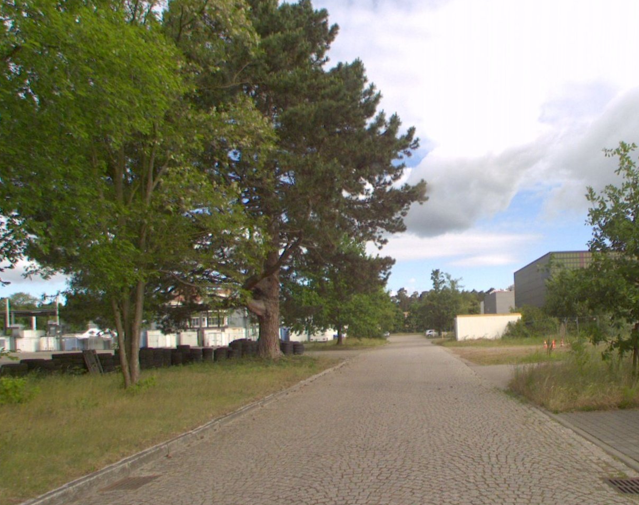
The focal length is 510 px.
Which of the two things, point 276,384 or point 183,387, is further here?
point 276,384

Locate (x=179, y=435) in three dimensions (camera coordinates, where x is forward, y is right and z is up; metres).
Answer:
(8.23, -2.14, -2.86)

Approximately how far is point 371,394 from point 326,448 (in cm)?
598

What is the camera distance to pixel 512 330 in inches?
1772

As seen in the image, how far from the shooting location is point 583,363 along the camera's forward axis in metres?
12.0

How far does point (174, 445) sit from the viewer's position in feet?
25.2

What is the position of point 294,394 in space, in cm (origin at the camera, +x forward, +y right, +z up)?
(1418, -63, -390)

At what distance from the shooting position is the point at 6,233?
397 inches

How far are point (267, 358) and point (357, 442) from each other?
1728 centimetres

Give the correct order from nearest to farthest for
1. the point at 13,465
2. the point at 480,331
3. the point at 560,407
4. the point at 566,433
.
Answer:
the point at 13,465 → the point at 566,433 → the point at 560,407 → the point at 480,331

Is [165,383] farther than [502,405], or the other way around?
[165,383]

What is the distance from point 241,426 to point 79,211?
5008 mm

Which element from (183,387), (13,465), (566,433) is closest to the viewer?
(13,465)

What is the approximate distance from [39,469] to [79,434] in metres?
1.65

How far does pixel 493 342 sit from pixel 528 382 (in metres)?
30.5

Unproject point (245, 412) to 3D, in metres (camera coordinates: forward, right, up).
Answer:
(10.84, -1.48, -3.34)

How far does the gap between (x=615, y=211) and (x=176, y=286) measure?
17.7m

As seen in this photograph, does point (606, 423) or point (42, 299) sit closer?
point (606, 423)

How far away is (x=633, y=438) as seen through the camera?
20.2 ft

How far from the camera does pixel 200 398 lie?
11245 millimetres

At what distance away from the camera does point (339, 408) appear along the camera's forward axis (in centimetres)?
1026

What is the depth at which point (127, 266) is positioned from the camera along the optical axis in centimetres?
1123

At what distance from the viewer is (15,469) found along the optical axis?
5846 mm
